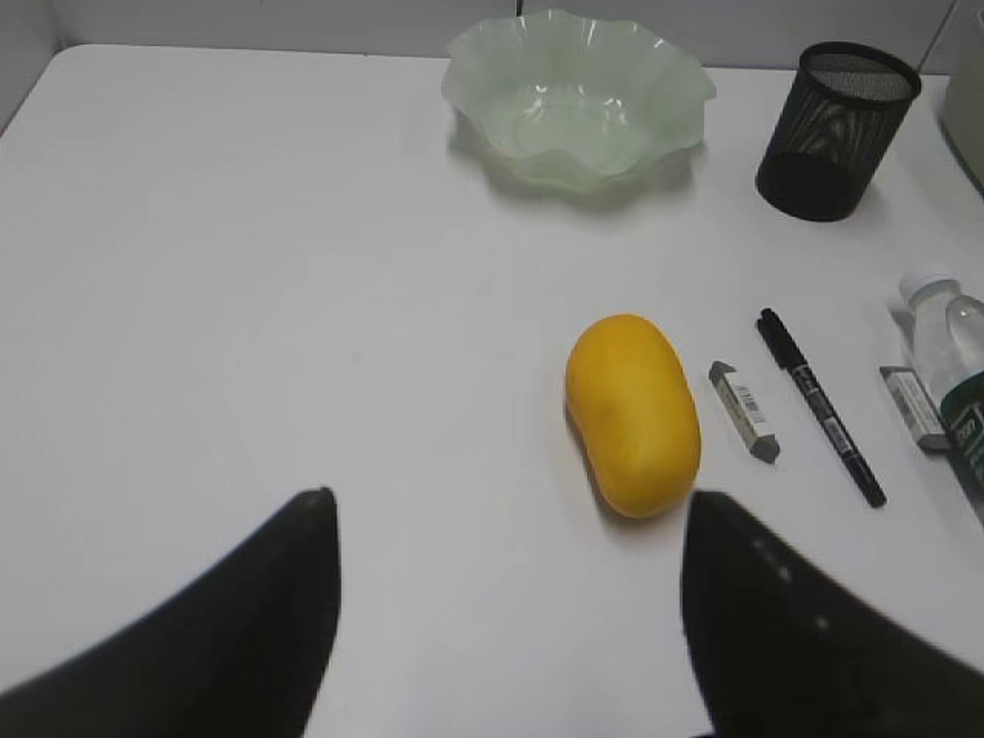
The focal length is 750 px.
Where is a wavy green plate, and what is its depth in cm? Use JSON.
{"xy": [577, 96], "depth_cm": 64.5}
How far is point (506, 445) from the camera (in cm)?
41.4
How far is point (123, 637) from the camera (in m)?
0.078
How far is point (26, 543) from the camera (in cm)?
35.8
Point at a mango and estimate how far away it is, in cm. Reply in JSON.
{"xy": [631, 412], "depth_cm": 37.5}
